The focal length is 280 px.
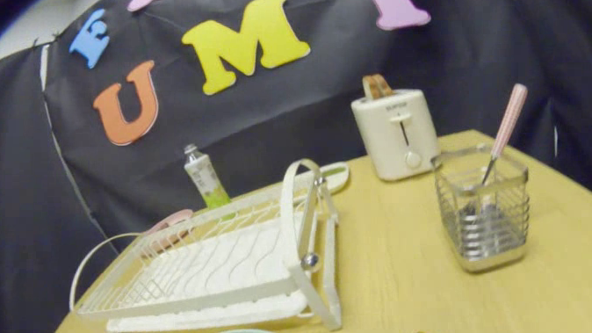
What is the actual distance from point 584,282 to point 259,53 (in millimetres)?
905

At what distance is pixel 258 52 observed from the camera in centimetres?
78.6

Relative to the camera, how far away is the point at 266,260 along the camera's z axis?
1.243 feet

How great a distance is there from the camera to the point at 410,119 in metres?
0.434

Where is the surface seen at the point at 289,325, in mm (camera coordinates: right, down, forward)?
(-13, 172, 233)

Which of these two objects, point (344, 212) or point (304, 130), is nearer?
point (344, 212)

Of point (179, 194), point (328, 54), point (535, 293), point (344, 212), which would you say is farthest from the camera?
point (179, 194)

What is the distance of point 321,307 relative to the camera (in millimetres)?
199

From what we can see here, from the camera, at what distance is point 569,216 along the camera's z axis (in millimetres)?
219

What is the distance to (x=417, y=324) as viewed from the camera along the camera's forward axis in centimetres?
17.9

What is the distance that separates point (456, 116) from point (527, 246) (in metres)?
0.616

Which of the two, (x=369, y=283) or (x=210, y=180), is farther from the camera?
(x=210, y=180)

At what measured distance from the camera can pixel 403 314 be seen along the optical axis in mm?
197

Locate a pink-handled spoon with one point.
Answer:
(505, 132)

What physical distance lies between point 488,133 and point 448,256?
0.654 meters

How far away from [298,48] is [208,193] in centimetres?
51.7

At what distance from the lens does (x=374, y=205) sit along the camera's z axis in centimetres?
46.5

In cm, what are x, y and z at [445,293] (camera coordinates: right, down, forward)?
(13.3, 12.7, 20.4)
